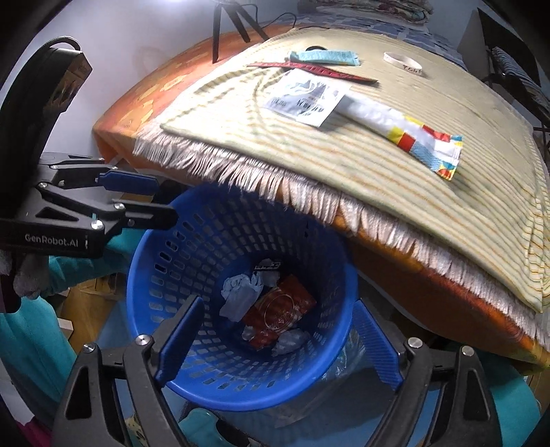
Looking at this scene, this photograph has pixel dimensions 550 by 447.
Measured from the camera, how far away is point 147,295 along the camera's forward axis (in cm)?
22.6

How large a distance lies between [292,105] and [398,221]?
0.484 feet

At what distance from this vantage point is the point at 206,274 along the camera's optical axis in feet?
1.17

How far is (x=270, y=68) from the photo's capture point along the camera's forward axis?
22.6cm

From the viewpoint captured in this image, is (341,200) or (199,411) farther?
(199,411)

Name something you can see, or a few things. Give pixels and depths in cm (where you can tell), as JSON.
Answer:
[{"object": "red wrapper", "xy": [278, 313], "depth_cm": 38.9}, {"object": "red strip", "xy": [309, 70]}, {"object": "silver sachet", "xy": [305, 100], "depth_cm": 17.4}, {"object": "teal tube", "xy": [323, 57]}, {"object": "blue perforated basket", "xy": [161, 275], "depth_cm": 25.8}, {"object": "white band", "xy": [402, 63]}]

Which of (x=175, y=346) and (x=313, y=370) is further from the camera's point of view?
(x=313, y=370)

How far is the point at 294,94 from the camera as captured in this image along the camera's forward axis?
179 mm

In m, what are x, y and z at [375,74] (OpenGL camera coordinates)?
(0.134, 0.225, -0.199)

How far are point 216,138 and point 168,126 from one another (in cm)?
9.4

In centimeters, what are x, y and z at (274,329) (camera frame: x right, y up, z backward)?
(-0.5, -17.0, -37.7)

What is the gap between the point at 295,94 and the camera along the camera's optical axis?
179mm

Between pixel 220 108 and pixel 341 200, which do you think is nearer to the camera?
pixel 341 200

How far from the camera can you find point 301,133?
0.17 metres

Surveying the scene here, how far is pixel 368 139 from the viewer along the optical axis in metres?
0.15

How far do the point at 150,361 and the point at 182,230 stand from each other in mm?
229

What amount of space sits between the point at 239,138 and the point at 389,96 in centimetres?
17.8

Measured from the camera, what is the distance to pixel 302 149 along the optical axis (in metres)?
0.16
